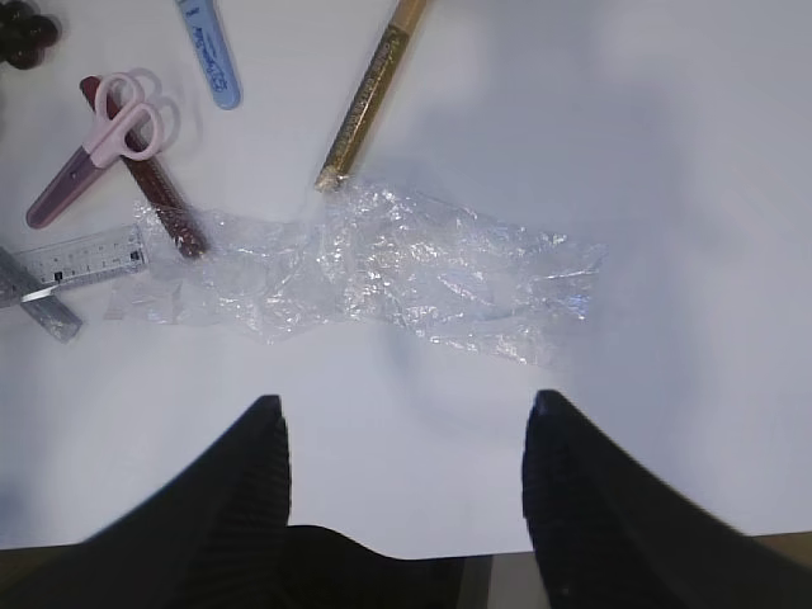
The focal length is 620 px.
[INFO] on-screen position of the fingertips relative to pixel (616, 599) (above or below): above
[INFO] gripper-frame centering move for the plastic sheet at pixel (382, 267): 0.8 centimetres left, then 6.7 centimetres down
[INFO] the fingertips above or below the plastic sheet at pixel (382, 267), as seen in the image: below
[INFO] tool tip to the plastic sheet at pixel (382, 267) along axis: 22.9 centimetres
